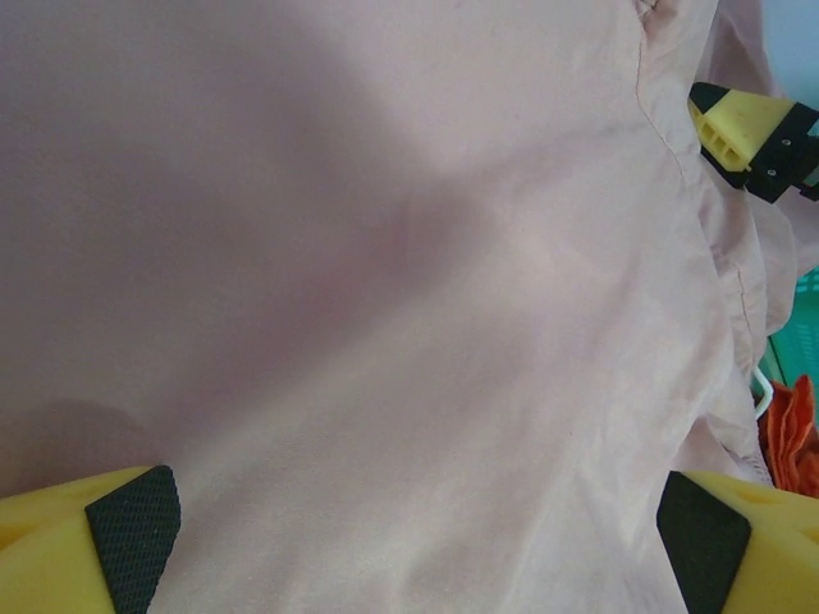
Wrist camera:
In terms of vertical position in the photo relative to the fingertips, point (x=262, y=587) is further down.
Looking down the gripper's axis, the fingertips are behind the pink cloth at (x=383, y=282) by 0.055 metres.
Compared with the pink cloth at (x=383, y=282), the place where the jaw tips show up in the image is lower.
